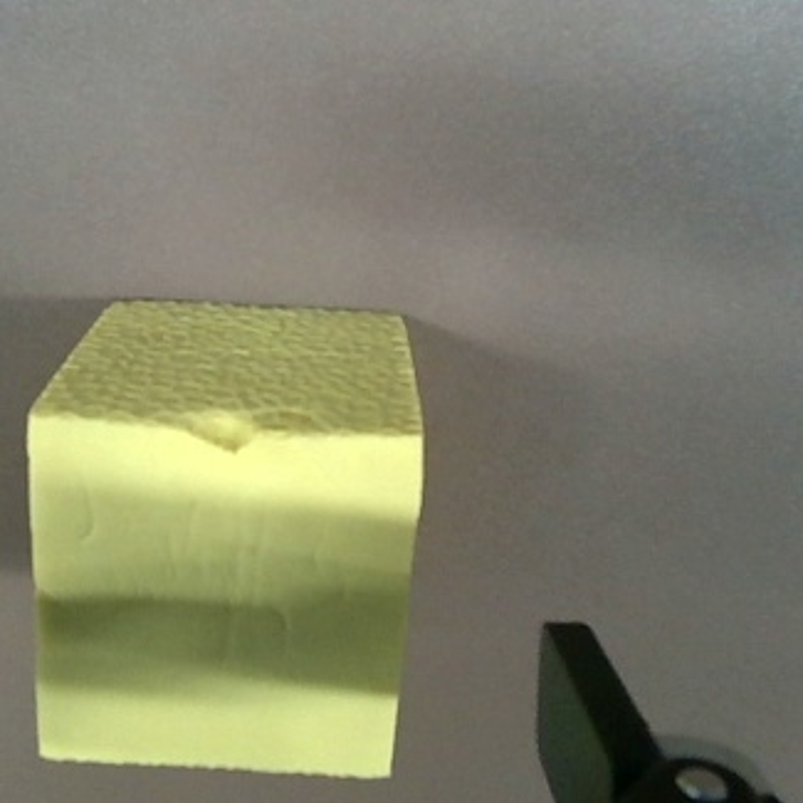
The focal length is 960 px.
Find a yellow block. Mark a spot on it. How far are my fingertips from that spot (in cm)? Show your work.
Where the fingertips would meet: at (258, 671), depth ≈ 16.4 cm
Yellow block: at (226, 534), depth ≈ 14.4 cm
Forward = object depth − fingertip depth = 14.4 − 16.4 = -2.0 cm
Right of the fingertips ≈ -0.4 cm
Down from the fingertips ≈ -2.8 cm
Distance = √(forward² + right² + down²) = √((-2.0)² + (-0.4)² + (-2.8)²) = 3.5 cm
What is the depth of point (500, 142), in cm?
18.4
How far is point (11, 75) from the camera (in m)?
0.181
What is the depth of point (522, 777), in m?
0.232
